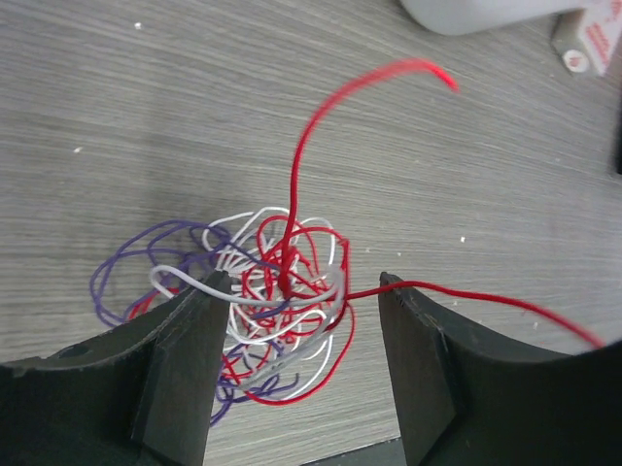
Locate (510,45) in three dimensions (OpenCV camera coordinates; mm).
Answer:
(187, -179, 355)

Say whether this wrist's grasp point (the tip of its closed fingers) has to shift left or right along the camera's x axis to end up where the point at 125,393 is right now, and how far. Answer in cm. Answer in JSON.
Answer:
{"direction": "left", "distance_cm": 2.9}

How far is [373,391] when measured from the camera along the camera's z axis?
32.6cm

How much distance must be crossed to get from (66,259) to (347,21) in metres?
0.23

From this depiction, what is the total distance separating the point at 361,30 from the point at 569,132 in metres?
0.30

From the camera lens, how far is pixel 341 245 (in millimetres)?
276

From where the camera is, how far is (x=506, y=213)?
0.39 metres

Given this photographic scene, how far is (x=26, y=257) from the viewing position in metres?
0.19

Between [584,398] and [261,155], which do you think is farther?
[261,155]

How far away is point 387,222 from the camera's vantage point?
30.7cm

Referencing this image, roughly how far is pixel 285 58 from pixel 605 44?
14.26 inches

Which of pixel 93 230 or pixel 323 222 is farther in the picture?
pixel 323 222

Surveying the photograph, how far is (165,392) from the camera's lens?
3.31 inches

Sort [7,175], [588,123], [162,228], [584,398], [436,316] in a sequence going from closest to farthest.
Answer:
[584,398] < [436,316] < [7,175] < [162,228] < [588,123]

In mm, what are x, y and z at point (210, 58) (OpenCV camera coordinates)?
(-59, -103, 220)

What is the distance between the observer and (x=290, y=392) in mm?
282

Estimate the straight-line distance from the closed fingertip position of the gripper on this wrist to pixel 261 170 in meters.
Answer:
0.12

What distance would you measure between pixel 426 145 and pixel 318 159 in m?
0.11

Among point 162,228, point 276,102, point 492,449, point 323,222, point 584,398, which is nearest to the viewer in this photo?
point 584,398

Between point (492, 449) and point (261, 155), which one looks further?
point (261, 155)

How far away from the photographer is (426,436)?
92 millimetres

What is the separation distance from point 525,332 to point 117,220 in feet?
1.45

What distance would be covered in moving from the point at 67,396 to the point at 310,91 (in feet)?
0.79

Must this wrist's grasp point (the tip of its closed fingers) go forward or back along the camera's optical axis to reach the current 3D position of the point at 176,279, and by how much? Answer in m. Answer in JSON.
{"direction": "forward", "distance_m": 0.079}

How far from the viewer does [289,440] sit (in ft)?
0.94

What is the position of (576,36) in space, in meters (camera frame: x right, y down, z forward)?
(0.258, -0.194, 0.368)

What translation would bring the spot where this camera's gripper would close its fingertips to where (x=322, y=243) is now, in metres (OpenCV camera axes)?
(0.011, -0.012, 0.129)
